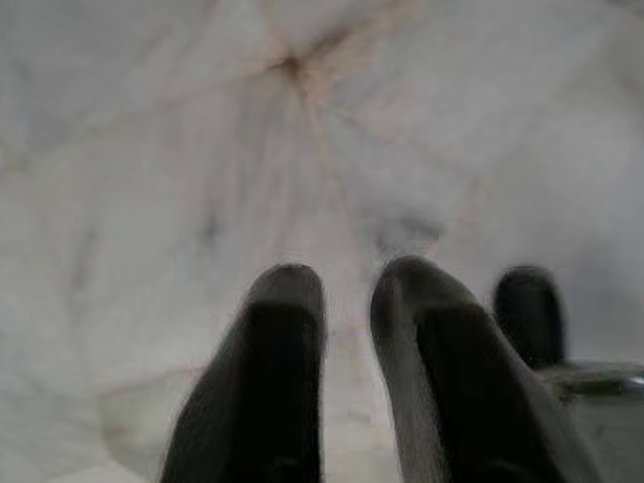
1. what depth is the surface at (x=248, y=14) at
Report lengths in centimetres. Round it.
72
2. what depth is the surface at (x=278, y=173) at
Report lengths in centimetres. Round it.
70
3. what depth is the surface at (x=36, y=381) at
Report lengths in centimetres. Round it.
80
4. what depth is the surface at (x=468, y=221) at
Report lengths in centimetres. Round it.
67
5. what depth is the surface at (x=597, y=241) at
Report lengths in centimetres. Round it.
65
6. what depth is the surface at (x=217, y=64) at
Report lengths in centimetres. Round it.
72
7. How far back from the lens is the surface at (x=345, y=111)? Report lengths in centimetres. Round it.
69
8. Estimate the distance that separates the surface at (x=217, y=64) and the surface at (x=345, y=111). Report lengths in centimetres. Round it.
18
